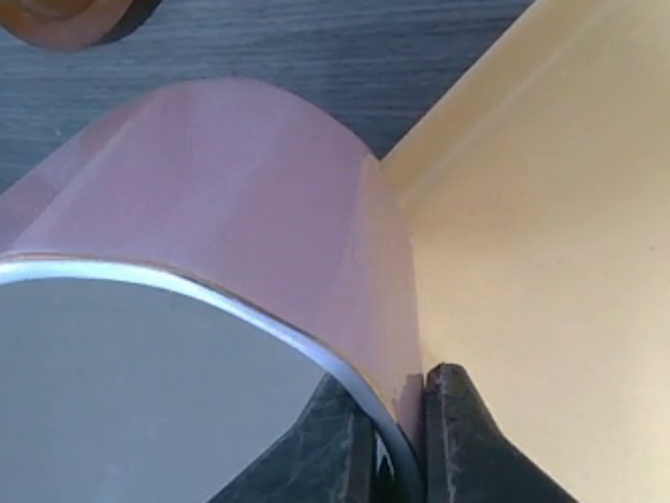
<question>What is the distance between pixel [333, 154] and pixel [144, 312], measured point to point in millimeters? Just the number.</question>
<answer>50</answer>
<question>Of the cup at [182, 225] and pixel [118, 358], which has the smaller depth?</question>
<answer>cup at [182, 225]</answer>
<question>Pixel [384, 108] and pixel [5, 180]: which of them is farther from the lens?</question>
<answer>pixel [5, 180]</answer>
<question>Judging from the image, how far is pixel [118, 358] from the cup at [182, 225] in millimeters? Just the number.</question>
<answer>62</answer>
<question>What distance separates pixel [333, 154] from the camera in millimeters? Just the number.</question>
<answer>149</answer>
